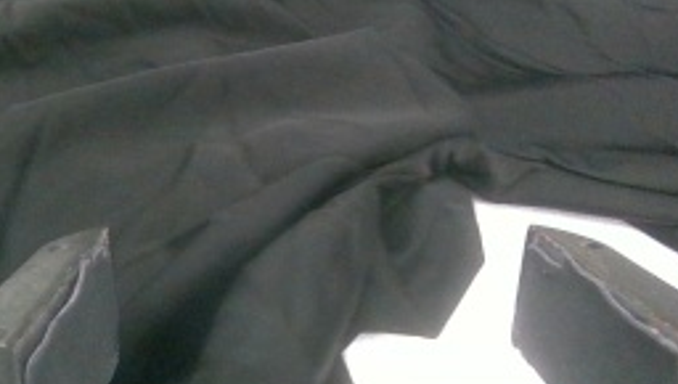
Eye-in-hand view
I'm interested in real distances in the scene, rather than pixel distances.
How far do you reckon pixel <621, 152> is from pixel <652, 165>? 1.1 cm
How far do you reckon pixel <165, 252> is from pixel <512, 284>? 10.5 cm
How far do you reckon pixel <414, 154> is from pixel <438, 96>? 3.1 cm
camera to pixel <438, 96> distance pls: 20.8 cm
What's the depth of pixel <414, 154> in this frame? 18.9 cm
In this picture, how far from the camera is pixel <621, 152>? 22.3 cm
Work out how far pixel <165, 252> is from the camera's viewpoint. 15.0 cm
